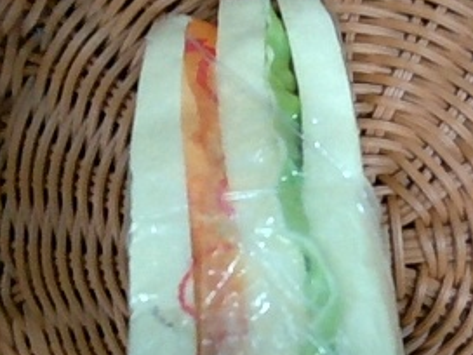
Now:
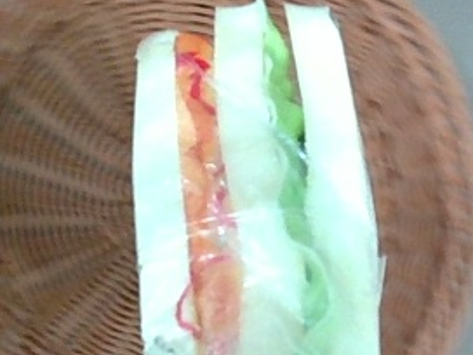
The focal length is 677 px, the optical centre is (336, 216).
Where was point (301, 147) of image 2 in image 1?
moved
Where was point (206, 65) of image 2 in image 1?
moved
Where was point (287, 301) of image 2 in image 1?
moved
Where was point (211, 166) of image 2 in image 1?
moved
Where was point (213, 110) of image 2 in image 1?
moved
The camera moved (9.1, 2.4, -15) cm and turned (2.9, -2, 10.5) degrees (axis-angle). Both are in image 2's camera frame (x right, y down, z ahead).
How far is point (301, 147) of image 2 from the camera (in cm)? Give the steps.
Match in image 1: it moved, so can't triangulate
Depth ≈ 14.2 cm
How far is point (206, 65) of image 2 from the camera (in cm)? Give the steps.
Match in image 1: it moved, so can't triangulate
Depth ≈ 15.1 cm
